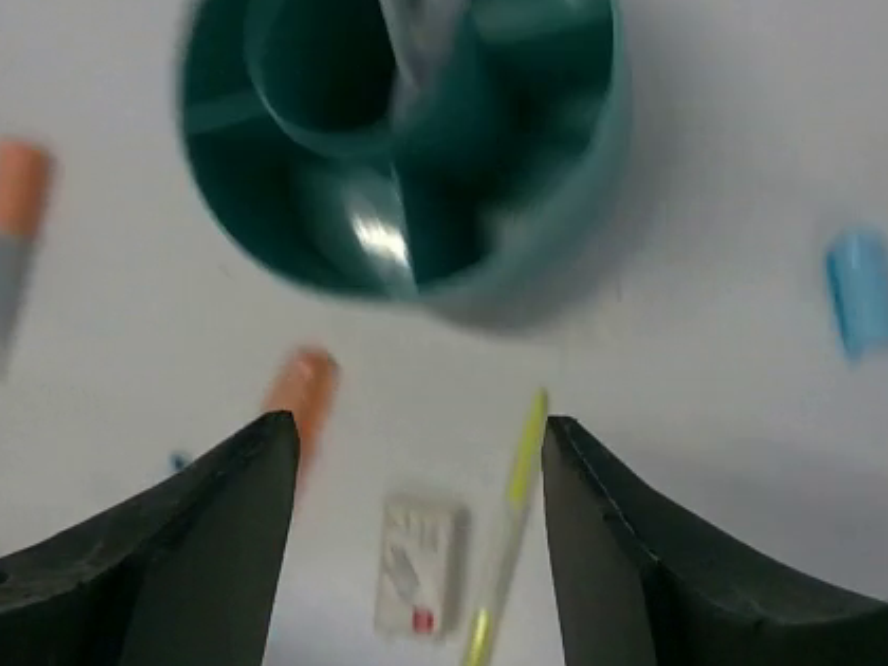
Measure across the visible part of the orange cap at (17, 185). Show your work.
Actual size ≈ 5.1 cm
Opposite edges: (9, 235), (25, 139)
Apparent size = √((25 - 9)² + (235 - 139)²) = 97 px
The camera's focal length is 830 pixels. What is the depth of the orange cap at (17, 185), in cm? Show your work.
Depth = focal length × actual size / apparent size = 830 × 5.1 / 97 = 43.6 cm
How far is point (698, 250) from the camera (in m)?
0.33
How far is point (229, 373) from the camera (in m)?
0.39
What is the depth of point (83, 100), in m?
0.42
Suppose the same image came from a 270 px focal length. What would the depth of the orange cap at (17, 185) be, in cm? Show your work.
Depth = focal length × actual size / apparent size = 270 × 5.1 / 97 = 14.2 cm
